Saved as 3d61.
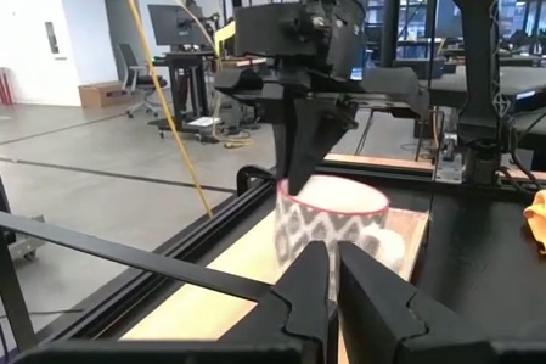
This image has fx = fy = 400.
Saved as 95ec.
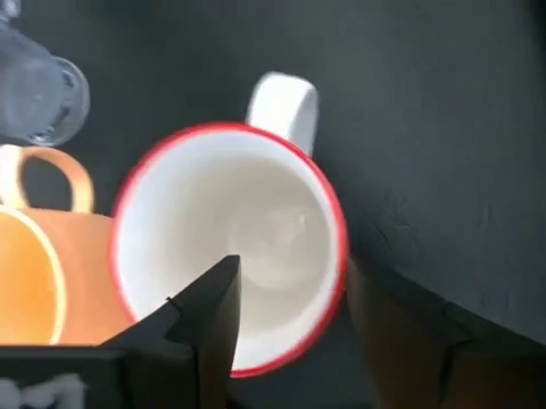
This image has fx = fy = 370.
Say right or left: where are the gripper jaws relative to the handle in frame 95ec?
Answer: Right
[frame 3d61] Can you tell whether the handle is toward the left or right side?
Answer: Right
